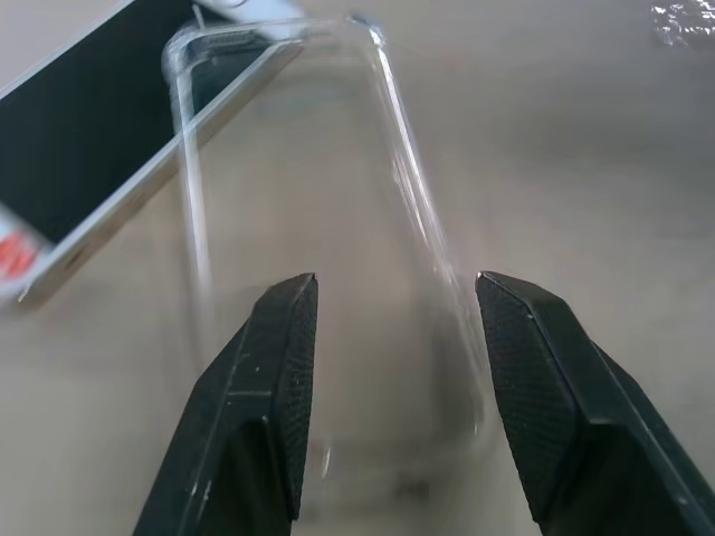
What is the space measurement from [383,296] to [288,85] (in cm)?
7.3

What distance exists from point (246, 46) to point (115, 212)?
6.3 centimetres

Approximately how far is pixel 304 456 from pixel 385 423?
20 millimetres

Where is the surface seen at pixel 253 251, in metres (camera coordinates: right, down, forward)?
(-0.026, -0.005, 0.110)

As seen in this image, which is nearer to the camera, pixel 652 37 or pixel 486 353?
pixel 486 353

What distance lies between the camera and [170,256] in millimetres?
110

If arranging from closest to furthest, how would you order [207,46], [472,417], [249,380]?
[249,380], [472,417], [207,46]

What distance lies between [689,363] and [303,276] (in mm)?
89

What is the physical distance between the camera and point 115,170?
4.43 inches

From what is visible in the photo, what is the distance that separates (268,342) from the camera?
0.07 meters

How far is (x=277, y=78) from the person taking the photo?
133 mm

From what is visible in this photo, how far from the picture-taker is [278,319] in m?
0.08

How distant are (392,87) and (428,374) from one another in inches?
3.33

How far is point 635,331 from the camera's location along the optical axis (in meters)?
0.10

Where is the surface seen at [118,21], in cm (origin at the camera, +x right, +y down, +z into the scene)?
(-7.1, -7.5, 13.0)

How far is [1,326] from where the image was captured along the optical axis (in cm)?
10.3

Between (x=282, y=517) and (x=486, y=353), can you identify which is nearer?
(x=282, y=517)

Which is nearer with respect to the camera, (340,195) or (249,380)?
(249,380)

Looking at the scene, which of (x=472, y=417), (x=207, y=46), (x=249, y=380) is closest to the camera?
(x=249, y=380)

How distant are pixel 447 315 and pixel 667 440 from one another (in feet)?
0.17

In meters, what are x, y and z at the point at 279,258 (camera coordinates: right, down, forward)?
(-0.019, -0.003, 0.108)

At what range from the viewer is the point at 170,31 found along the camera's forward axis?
0.425 feet

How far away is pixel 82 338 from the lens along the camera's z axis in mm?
101
